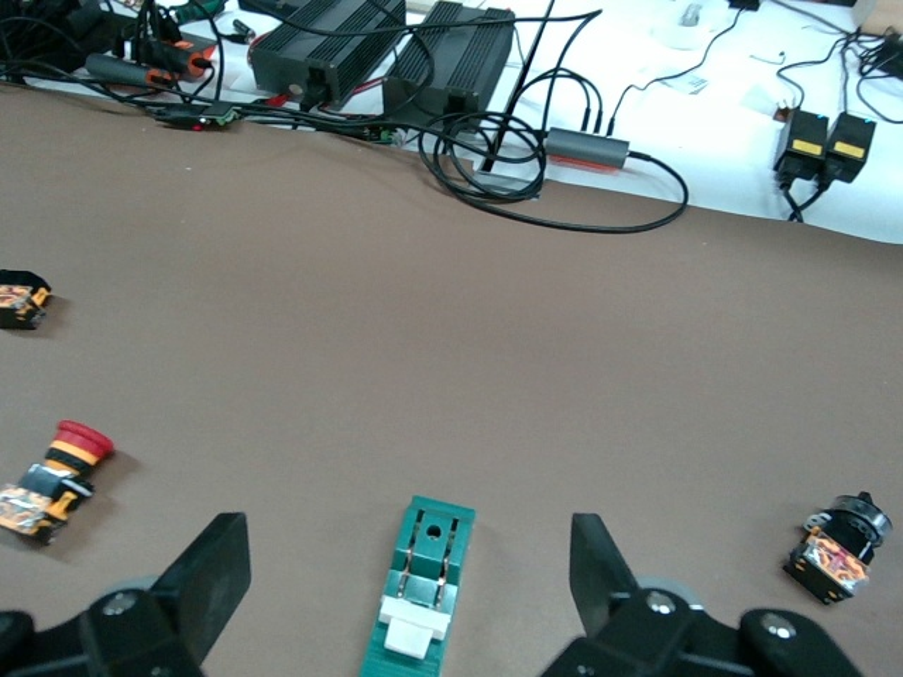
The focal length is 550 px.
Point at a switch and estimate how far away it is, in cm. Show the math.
Location: (425, 584)
Edges: (385, 584), (456, 602)
Size in pixels = √((456 − 385)² + (602 − 584)²) = 73 px
Physical size ≈ 4.3 cm
Depth = focal length × physical size / size in pixels = 550 × 4.3 / 73 = 32.4 cm
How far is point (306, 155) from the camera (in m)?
0.628
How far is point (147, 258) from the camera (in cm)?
51.9
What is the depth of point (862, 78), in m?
0.812
